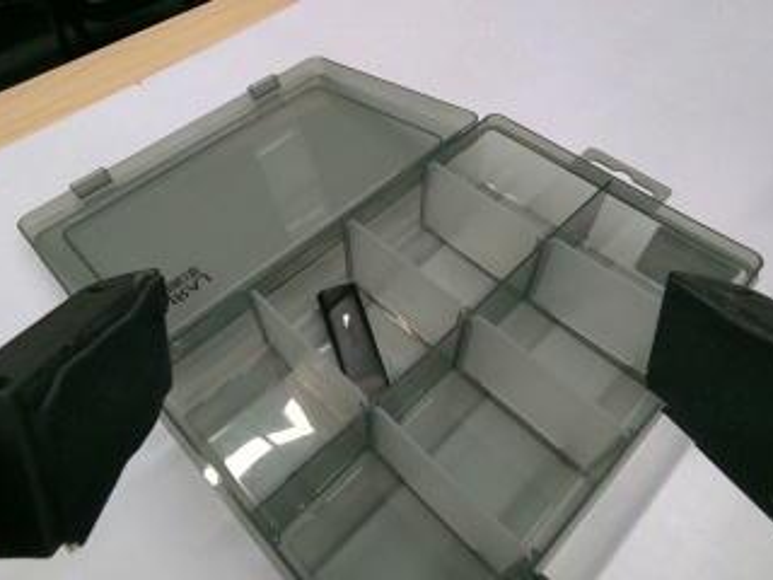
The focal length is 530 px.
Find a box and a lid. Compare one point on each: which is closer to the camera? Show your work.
Box: at (479, 474), depth ≈ 19.2 cm
Lid: at (206, 206), depth ≈ 27.3 cm
Comparison: 19.2 < 27.3
Answer: box
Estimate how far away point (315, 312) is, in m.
0.234
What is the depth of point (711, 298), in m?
0.083
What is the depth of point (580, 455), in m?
0.186
